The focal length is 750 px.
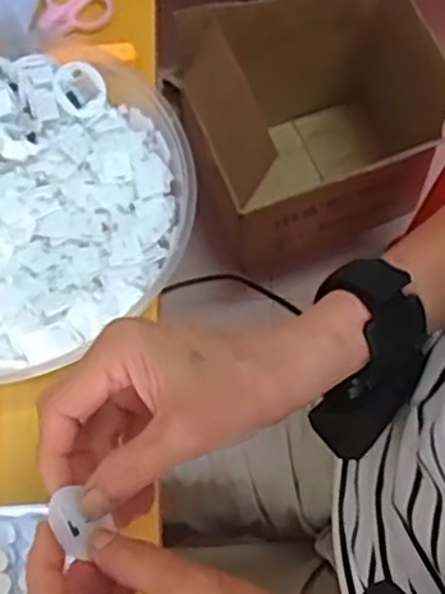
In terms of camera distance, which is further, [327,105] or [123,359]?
[327,105]

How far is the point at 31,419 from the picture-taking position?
17.30 inches

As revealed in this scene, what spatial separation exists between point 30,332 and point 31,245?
64 millimetres

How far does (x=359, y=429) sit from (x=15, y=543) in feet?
0.61

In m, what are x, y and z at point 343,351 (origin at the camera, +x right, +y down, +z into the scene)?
(0.054, 0.025, 0.333)

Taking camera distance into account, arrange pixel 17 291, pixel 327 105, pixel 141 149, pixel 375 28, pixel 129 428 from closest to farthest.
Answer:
pixel 129 428, pixel 17 291, pixel 141 149, pixel 375 28, pixel 327 105

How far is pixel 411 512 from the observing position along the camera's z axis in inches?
14.17

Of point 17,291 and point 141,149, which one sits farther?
point 141,149

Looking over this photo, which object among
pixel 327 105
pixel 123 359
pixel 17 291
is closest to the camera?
pixel 123 359

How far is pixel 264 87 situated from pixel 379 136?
17.0 centimetres

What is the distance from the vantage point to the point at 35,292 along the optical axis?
1.516 ft

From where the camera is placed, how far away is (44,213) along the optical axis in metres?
0.49

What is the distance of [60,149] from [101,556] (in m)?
0.30

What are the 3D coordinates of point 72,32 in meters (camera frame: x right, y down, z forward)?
(-0.102, -0.179, 0.560)

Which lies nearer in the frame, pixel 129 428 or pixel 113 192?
pixel 129 428

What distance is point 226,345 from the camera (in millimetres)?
322

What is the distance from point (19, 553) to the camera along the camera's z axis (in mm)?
375

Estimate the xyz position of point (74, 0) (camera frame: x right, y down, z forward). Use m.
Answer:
(-0.102, -0.203, 0.569)

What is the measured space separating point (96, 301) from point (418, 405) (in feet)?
0.64

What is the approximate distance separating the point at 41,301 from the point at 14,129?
12.2cm

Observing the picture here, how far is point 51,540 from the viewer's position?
292mm

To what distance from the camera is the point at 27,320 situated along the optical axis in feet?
1.46

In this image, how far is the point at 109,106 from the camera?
1.690 feet
